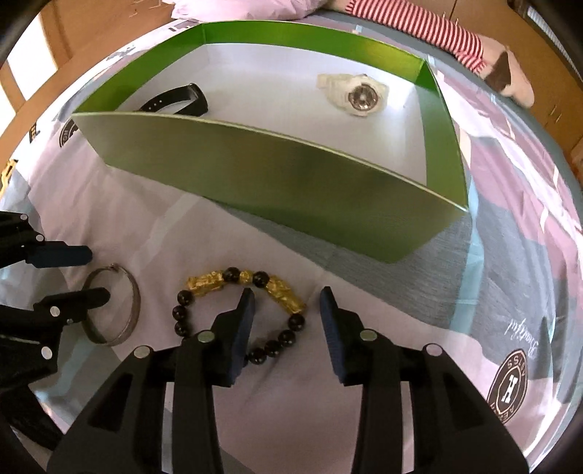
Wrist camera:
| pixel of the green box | (x=291, y=182) |
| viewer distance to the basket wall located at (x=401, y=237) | Not visible |
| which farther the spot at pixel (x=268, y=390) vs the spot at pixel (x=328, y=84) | The spot at pixel (x=328, y=84) |
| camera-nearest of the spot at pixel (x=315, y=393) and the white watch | The spot at pixel (x=315, y=393) |
